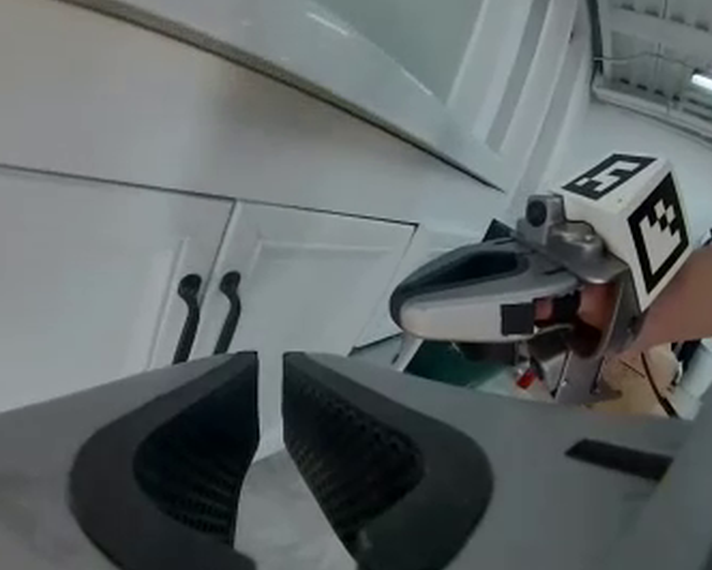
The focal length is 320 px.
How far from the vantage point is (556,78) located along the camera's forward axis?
1.993 metres

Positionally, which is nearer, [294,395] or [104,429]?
[104,429]

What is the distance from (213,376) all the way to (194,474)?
0.029 m

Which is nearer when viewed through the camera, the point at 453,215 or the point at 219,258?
the point at 219,258

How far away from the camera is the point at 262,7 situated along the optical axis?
12.1 cm

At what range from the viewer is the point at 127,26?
95 mm

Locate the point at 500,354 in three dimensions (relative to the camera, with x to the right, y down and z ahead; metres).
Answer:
(0.107, 0.054, 0.250)

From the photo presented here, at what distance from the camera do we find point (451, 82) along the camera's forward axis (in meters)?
1.398

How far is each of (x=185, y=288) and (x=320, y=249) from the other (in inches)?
5.52

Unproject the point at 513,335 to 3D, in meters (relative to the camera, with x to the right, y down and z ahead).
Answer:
(0.095, 0.033, 0.202)

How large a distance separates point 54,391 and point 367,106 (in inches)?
13.35

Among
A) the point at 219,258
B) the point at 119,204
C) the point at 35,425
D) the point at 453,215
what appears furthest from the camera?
the point at 453,215

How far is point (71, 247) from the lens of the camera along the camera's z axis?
145 mm

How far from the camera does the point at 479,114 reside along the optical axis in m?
1.447

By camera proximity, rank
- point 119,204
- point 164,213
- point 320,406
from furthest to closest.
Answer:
point 164,213, point 119,204, point 320,406

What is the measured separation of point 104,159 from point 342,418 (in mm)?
170

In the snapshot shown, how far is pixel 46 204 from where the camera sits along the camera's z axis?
0.120 meters

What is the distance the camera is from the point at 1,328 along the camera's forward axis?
0.136 metres

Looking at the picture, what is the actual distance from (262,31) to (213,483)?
19.8cm

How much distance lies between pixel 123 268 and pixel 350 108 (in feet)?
0.675

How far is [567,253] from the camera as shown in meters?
0.212

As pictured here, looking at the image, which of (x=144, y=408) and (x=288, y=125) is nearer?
(x=144, y=408)

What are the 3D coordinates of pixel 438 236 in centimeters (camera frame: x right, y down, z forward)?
(13.0, -7.2, 51.6)
